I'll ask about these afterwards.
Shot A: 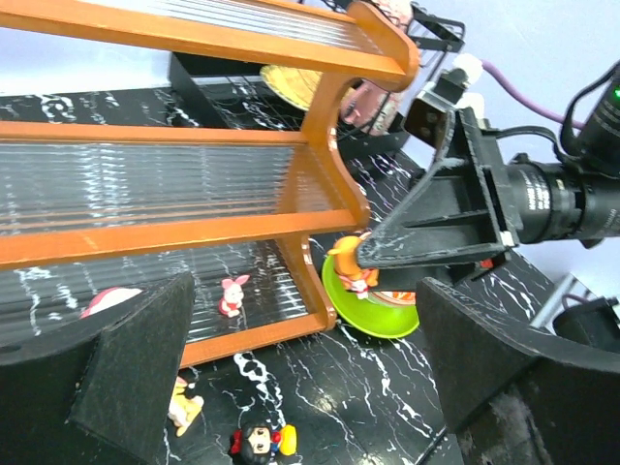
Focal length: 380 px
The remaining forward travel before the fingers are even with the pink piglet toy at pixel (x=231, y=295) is 12.2cm.
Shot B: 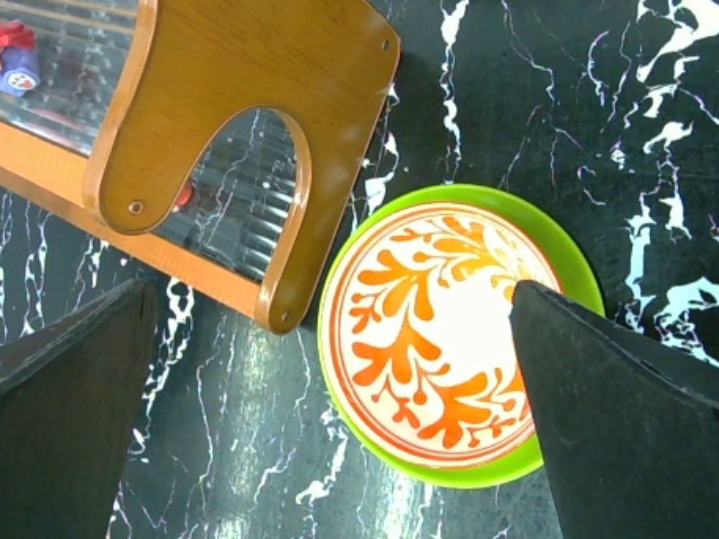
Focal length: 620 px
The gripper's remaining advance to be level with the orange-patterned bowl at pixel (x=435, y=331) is 7.5cm.
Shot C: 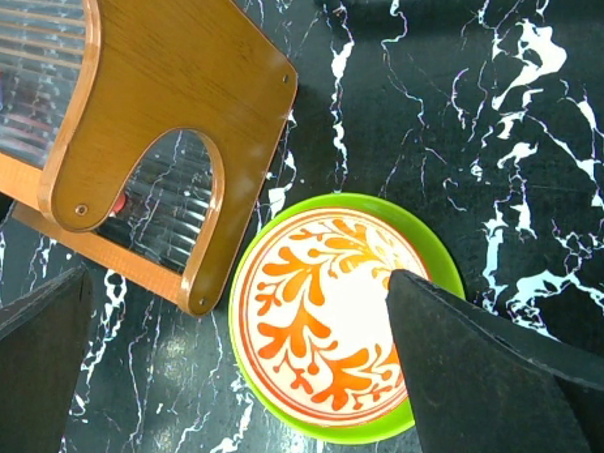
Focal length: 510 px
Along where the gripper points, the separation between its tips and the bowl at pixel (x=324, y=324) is 6.9cm.
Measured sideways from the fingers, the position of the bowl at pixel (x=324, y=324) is 5.2cm right.
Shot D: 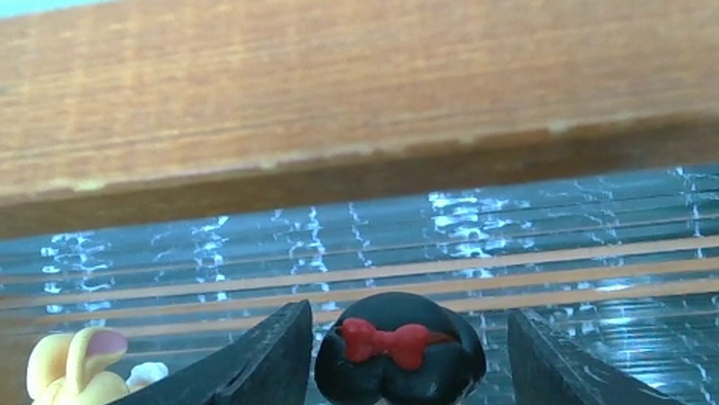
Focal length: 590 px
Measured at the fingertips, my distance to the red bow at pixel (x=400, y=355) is 2.6cm.
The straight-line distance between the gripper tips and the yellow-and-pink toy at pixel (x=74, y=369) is 8.2cm.
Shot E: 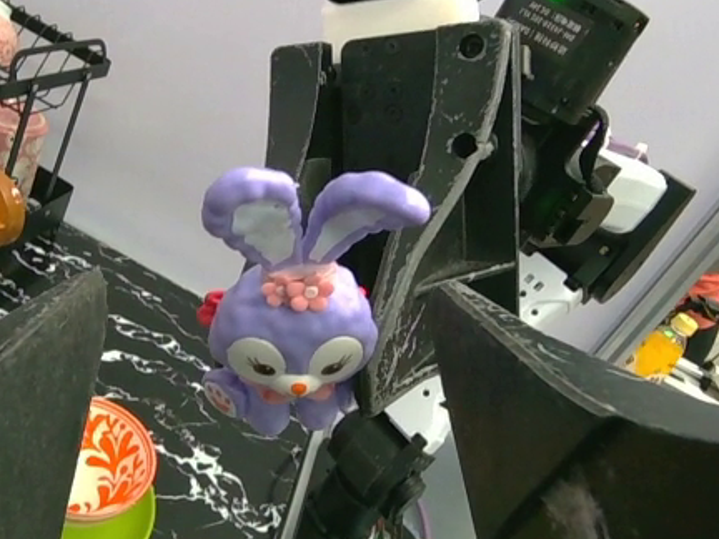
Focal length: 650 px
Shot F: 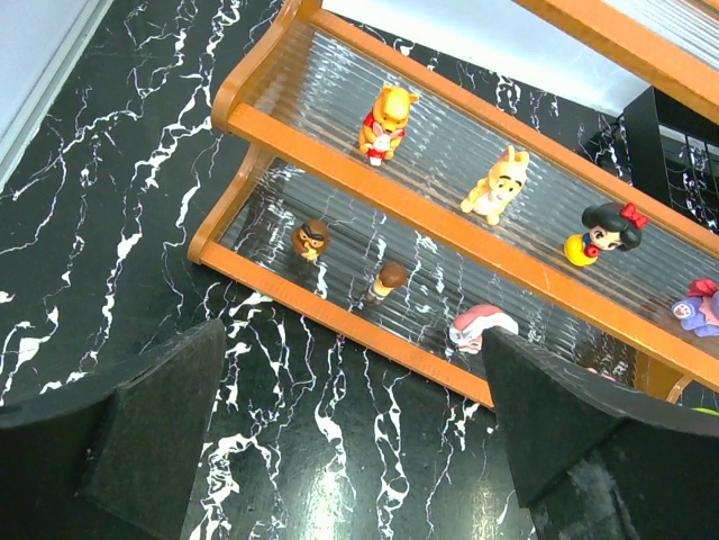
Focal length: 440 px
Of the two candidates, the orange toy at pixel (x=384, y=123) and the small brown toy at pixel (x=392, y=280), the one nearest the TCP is the orange toy.
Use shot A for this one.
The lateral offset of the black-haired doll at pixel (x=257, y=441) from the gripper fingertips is 4.6cm left.
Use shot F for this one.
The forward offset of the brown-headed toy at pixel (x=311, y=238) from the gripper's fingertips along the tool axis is 18.3cm.
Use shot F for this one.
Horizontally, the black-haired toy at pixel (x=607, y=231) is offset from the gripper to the right.
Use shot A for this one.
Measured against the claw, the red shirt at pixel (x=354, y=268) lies right.
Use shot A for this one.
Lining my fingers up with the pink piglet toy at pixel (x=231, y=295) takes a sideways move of 8.1cm left.
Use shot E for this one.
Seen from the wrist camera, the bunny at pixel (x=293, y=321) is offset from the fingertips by 0.5cm right.
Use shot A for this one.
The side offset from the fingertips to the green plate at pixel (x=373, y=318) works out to 8.2cm right.
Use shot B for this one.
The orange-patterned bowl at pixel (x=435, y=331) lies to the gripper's right.
